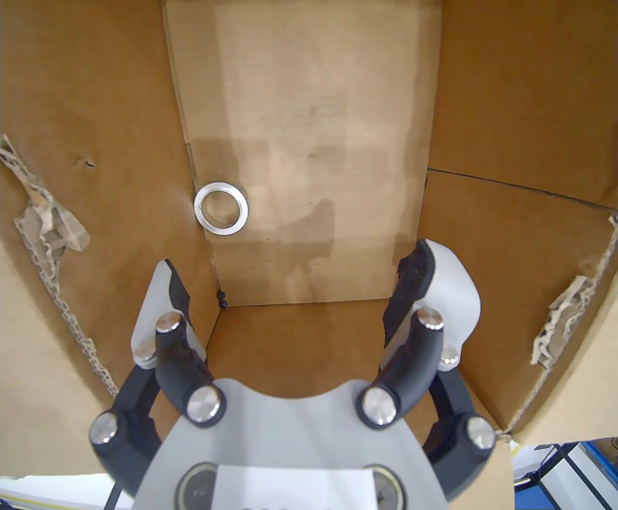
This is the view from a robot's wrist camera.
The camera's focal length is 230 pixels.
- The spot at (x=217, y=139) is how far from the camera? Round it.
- about 20 cm
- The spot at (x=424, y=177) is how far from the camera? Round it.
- about 21 cm
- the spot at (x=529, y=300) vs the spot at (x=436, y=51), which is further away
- the spot at (x=436, y=51)
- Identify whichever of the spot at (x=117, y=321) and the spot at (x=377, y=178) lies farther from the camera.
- the spot at (x=377, y=178)
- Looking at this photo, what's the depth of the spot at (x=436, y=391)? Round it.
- about 7 cm
